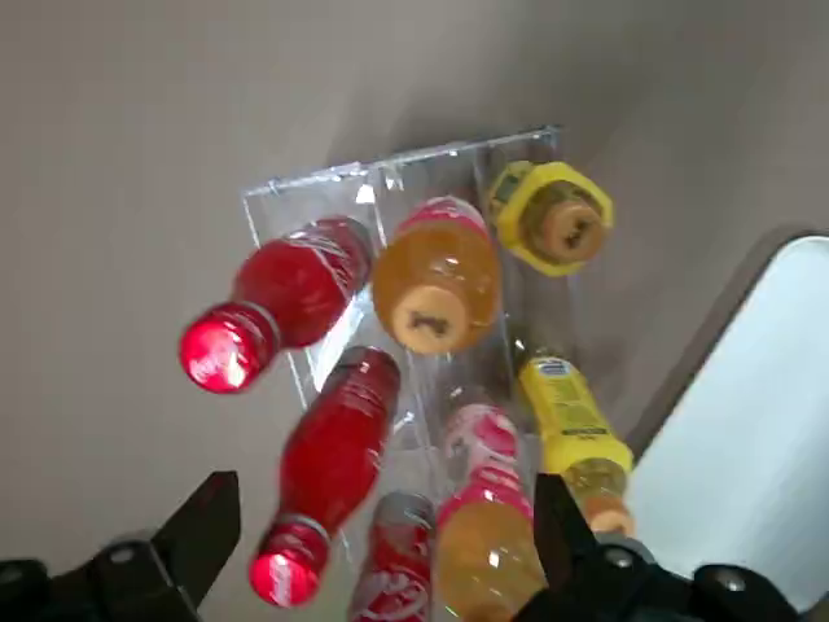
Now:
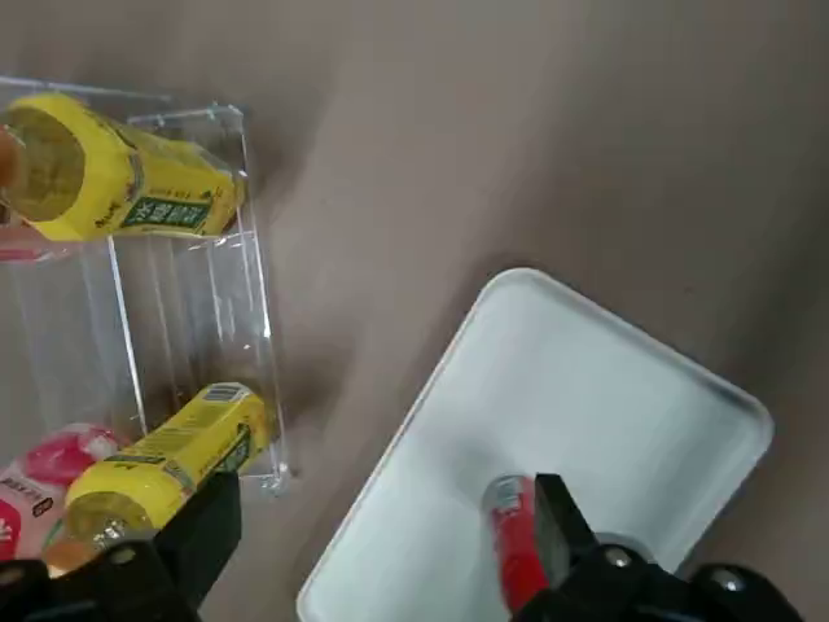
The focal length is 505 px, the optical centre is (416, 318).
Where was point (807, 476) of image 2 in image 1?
out of view
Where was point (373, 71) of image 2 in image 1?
[676, 77]
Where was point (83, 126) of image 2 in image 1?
[588, 190]
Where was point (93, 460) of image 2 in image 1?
[510, 434]
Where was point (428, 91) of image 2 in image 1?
[726, 89]
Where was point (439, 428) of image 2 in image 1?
[723, 377]
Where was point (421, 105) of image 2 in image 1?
[719, 103]
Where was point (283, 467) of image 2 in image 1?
hidden
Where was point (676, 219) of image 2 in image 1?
out of view
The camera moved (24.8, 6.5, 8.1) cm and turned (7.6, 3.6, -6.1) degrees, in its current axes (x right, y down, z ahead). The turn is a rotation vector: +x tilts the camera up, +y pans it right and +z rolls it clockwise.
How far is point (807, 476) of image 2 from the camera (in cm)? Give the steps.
Match in image 1: out of view, so can't triangulate
Depth by eye ≈ 42.1 cm
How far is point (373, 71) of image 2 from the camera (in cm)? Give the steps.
Match in image 1: (676, 77)
Lens distortion: small
Without the rotation = (676, 77) rotated by (-7.6, -3.6, 6.1) degrees = (645, 185)
Disparity in x = 645 - 373 = 272 px
Pixels from centre = 645 - 416 = 229 px
Depth = (focal length · move right - pixels from centre · move ahead) / disparity = (505 · 24.8 - 229 · 8.1) / 272 = (12524 - 1854.9) / 272 = 10669.1 / 272 = 39.2 cm
